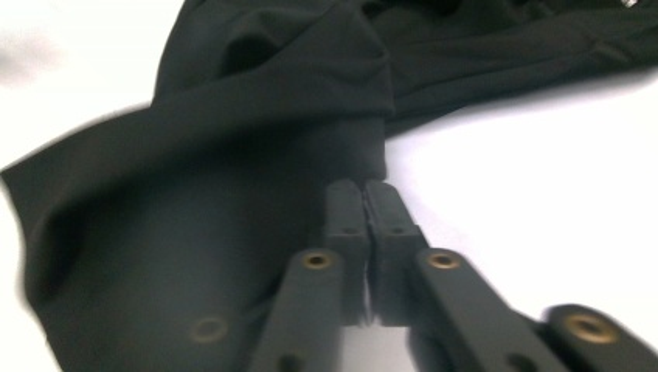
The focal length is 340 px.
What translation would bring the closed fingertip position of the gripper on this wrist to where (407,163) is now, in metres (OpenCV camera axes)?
(0.030, -0.020, 0.055)

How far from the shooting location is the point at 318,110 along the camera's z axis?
0.525 ft

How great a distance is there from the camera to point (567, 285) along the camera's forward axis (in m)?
0.136

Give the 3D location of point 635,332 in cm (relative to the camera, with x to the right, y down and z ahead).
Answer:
(11.6, 5.5, 12.7)

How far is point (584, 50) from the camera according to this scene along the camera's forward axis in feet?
0.681

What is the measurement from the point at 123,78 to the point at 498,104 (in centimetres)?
21.3

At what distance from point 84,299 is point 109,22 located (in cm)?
19.1

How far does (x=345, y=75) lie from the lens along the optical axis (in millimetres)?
173

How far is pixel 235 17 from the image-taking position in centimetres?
19.4

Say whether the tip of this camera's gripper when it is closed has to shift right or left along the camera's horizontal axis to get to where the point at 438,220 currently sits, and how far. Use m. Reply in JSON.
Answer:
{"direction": "right", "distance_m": 0.040}

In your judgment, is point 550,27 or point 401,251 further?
point 550,27

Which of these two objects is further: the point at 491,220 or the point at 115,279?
the point at 491,220

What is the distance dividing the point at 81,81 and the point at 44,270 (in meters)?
0.127

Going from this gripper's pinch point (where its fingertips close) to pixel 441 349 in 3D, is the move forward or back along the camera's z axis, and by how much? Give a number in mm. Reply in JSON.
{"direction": "back", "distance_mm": 52}

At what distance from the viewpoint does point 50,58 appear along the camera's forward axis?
198mm

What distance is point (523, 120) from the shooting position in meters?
0.182

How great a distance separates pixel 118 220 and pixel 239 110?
65 millimetres

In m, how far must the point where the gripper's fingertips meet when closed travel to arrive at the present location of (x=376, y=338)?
0.046

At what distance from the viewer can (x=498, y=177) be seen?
162 millimetres

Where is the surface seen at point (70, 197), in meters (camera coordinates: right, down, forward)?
(-0.088, 0.004, 0.114)

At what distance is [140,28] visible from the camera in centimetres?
21.4

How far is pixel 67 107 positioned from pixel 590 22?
326 mm

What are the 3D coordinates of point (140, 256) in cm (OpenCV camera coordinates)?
(-6.6, 2.5, 11.8)

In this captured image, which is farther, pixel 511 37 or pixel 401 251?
pixel 511 37

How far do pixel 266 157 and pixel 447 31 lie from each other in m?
0.153

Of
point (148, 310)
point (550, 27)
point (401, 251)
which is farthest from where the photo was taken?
point (550, 27)

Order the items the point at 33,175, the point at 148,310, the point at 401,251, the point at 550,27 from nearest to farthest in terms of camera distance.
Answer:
the point at 401,251
the point at 148,310
the point at 33,175
the point at 550,27
